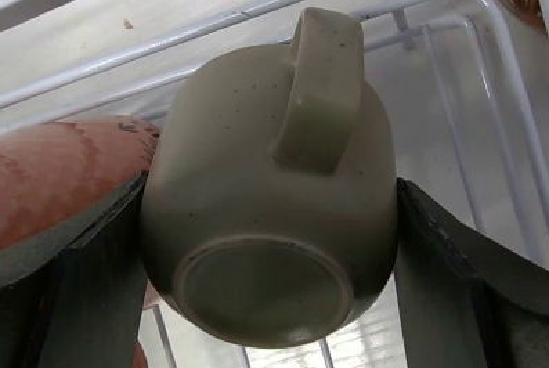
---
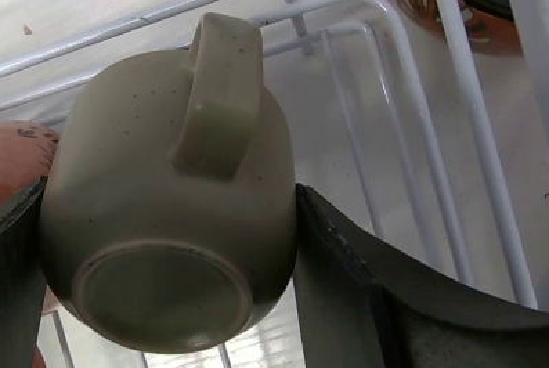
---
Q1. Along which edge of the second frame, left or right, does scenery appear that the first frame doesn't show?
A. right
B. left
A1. A. right

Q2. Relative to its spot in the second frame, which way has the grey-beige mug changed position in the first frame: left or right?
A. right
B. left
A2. A. right

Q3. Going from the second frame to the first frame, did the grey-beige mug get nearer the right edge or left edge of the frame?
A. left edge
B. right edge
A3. B. right edge

